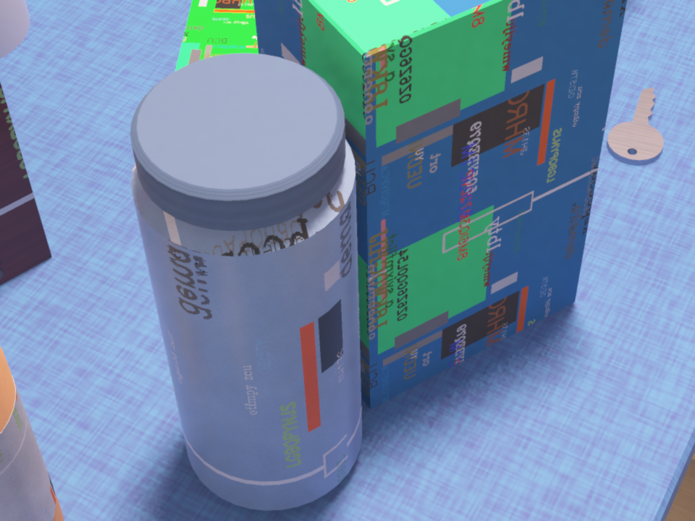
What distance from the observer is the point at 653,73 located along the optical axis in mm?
574

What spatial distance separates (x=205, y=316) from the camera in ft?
1.157

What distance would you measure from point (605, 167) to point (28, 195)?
0.763 feet

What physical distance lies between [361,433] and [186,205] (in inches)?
5.73

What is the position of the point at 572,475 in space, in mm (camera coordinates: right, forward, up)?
(76, 439, -73)

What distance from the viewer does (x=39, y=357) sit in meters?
0.478

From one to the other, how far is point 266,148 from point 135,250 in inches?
7.72

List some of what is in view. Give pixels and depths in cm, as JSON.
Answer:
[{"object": "key", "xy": [637, 135], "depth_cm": 54.3}]

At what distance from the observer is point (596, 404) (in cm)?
45.8

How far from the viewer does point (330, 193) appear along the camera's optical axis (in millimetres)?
340

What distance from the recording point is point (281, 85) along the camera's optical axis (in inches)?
13.52

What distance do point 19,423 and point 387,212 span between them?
4.91 inches

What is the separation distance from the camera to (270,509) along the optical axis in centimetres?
42.6

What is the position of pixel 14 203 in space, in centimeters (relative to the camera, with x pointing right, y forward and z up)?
(-12.3, 47.9, 2.1)

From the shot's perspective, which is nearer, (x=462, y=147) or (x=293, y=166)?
(x=293, y=166)

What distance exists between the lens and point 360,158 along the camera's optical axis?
368mm

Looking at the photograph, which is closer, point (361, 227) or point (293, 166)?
point (293, 166)

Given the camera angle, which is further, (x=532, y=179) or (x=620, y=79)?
(x=620, y=79)
